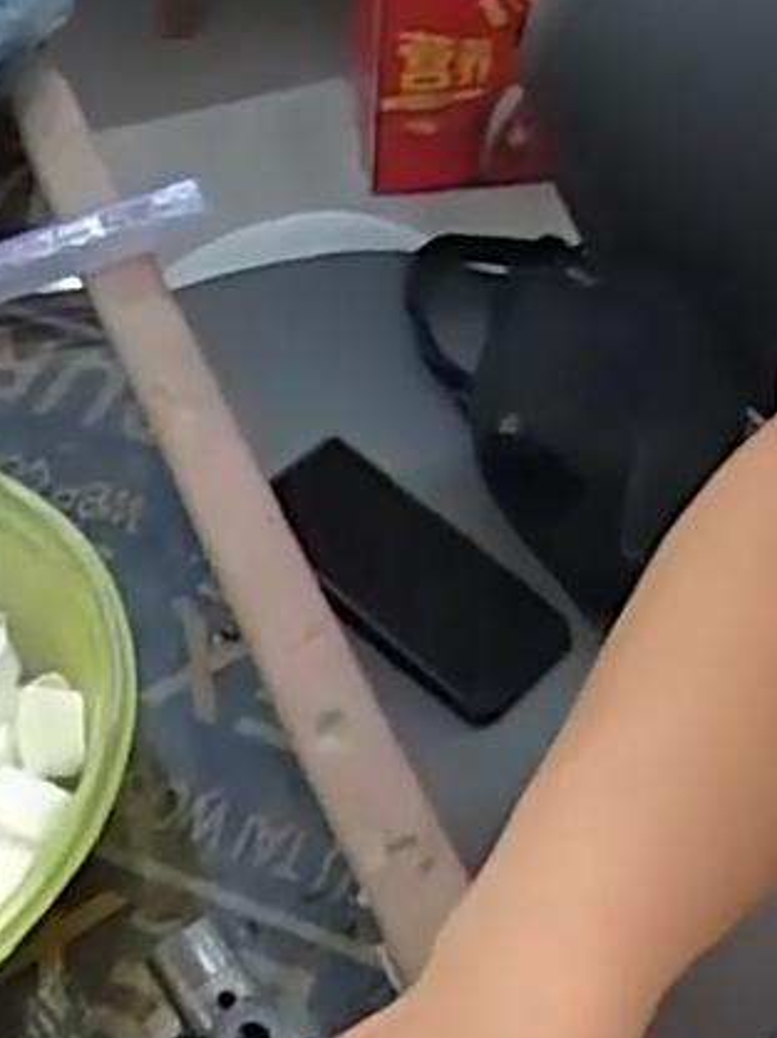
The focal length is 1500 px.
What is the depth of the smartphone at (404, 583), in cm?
75.3
